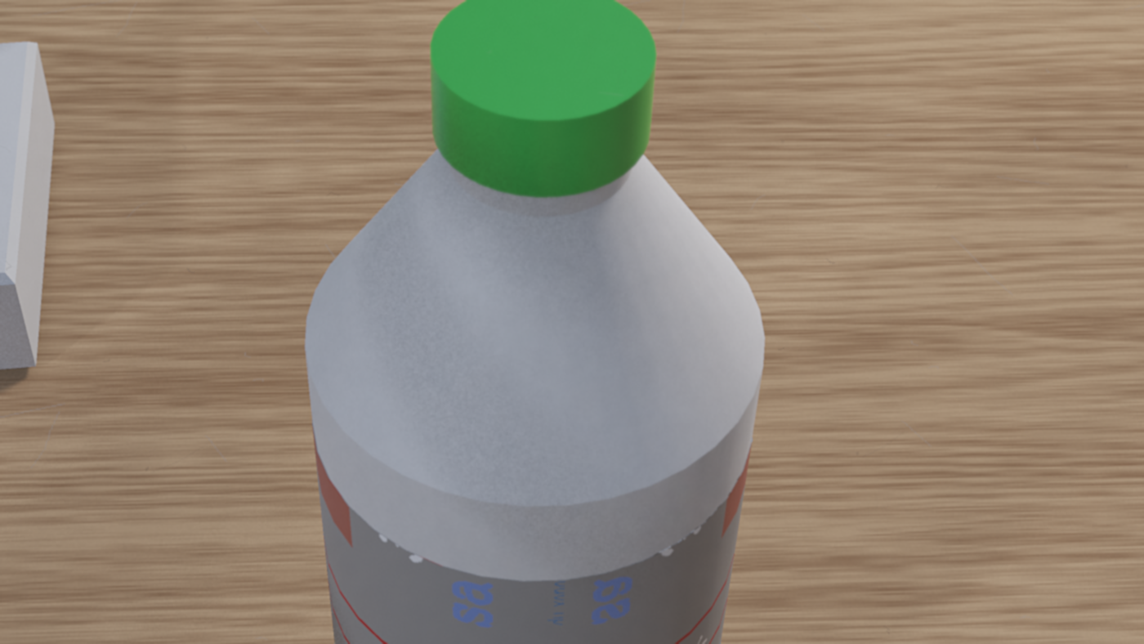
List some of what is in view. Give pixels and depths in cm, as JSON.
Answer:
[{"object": "bottle", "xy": [534, 361], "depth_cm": 25.0}]

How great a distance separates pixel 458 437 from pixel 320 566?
5.94 inches

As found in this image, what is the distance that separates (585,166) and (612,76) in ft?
0.040

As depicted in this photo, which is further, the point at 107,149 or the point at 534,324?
the point at 107,149

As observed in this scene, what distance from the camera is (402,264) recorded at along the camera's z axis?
257 millimetres

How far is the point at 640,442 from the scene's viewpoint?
256mm

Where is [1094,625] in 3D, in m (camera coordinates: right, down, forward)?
(0.112, 0.065, 0.391)

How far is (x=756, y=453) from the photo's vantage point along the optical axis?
0.422 metres

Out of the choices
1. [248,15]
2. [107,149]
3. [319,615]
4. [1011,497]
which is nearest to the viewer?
[319,615]

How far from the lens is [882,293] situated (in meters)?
0.461

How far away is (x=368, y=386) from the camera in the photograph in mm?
260

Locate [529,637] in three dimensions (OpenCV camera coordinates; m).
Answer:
(-0.006, 0.048, 0.277)

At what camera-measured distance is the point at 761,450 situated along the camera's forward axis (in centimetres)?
42.3

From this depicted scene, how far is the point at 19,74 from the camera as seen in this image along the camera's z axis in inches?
18.21

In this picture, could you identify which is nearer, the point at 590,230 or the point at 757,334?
the point at 590,230

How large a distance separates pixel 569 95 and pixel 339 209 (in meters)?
0.249

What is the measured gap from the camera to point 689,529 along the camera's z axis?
0.273 m

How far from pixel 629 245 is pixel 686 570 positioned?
57 mm
